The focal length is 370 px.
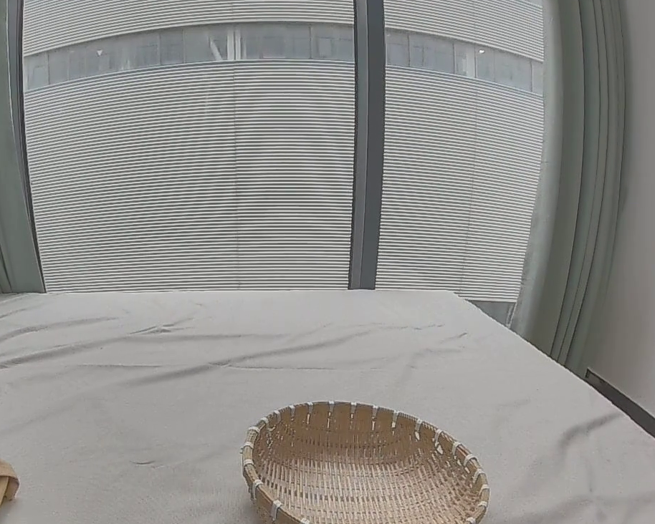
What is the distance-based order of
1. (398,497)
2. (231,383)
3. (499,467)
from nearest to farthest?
(398,497), (499,467), (231,383)

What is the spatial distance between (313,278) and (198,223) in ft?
1.700

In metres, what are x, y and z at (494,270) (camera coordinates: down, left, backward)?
(0.015, -0.705, -1.571)

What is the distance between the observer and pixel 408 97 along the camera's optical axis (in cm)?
142.0

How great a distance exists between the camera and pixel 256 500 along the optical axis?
291 mm

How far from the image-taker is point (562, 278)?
1.472 m

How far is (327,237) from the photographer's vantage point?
5.089 feet

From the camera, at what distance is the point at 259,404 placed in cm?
59.0

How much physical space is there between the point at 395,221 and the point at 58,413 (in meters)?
1.290

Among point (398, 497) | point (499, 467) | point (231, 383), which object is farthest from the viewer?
point (231, 383)

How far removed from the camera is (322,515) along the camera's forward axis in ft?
1.203

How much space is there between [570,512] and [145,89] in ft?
5.634

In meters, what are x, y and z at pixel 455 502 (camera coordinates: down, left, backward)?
(0.257, -0.156, -0.359)

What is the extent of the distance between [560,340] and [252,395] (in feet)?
4.808

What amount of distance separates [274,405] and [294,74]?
4.235ft

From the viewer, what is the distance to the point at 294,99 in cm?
145.1

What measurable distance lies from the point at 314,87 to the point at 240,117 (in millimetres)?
308

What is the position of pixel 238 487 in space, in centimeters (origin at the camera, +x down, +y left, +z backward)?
(27.2, 10.2, -38.8)

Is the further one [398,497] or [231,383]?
[231,383]

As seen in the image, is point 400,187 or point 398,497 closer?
point 398,497

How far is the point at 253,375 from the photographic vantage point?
698 mm

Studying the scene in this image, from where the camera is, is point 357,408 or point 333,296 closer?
point 357,408

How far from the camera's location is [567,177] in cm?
141.6
